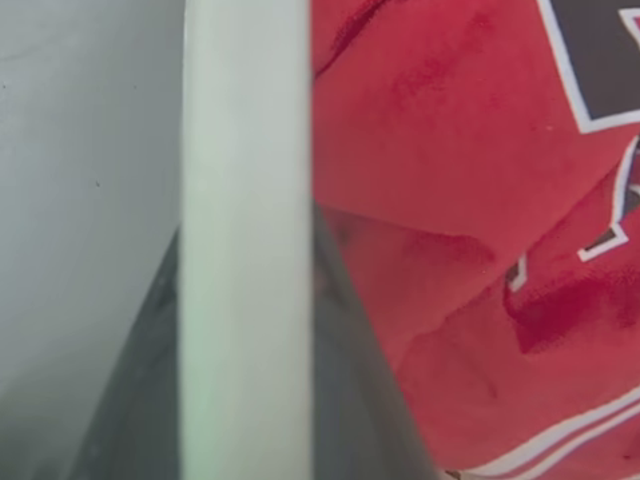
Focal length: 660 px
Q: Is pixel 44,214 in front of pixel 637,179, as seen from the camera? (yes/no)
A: no
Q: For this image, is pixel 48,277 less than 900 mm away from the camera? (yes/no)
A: yes
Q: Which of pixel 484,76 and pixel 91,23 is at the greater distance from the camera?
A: pixel 91,23
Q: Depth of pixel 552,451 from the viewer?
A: ~231 mm
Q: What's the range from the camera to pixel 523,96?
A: ~159 mm
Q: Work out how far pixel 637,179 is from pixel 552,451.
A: ~99 mm
